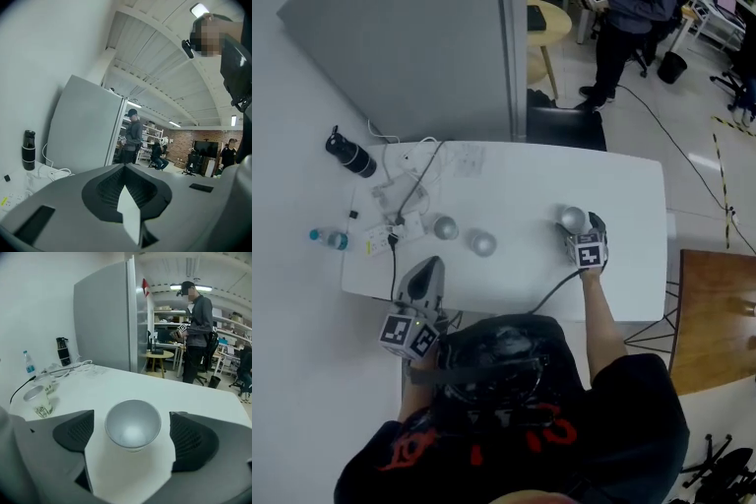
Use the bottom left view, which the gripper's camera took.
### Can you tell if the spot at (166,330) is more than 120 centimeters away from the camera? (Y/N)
Y

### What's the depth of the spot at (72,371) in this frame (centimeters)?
47.4

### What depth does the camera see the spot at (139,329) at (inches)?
17.4

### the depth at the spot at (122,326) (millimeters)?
427

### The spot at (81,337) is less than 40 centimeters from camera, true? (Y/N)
N

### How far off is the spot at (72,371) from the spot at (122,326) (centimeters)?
42.9

